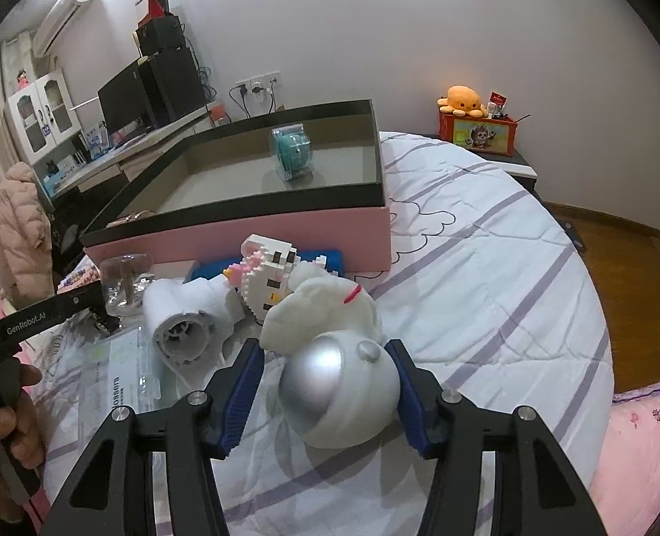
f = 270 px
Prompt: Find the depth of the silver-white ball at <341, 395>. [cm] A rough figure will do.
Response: 8 cm or so.

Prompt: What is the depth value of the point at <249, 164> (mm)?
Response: Depth: 327 mm.

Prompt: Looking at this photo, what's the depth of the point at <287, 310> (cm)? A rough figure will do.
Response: 10 cm or so.

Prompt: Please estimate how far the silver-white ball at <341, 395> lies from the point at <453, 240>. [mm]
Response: Estimated: 140 mm.

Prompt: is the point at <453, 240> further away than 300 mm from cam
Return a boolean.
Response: false

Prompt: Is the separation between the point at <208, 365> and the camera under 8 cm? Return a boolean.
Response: false

